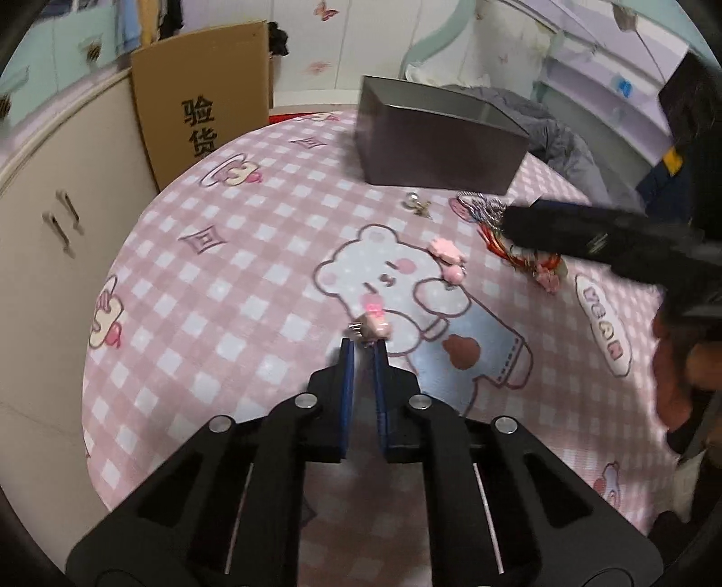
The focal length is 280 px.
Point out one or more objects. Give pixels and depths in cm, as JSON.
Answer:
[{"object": "small pink charm", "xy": [376, 322], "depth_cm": 13.2}, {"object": "pink checked table", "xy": [217, 307], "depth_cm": 13.0}]

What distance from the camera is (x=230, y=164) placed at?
0.21 meters

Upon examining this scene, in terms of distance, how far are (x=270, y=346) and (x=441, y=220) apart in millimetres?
146

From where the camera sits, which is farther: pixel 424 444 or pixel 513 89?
pixel 513 89

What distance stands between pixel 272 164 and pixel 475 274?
0.18 meters

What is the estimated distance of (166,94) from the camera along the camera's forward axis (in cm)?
53.9

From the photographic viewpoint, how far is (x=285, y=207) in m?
0.18

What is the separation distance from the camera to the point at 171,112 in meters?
0.59

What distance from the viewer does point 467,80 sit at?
139.4 cm

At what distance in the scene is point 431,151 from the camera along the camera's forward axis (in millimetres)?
190

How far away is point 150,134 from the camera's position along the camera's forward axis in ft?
2.02

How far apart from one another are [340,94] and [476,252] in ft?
4.74

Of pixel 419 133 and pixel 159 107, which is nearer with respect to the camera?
pixel 419 133

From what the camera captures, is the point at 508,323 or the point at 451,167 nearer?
the point at 508,323

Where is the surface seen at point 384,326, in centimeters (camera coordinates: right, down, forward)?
(1.0, 2.3, 13.1)

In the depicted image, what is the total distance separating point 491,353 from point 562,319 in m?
0.07

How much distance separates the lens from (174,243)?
5.85 inches

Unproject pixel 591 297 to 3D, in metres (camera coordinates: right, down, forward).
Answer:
(0.194, 0.016, 0.178)
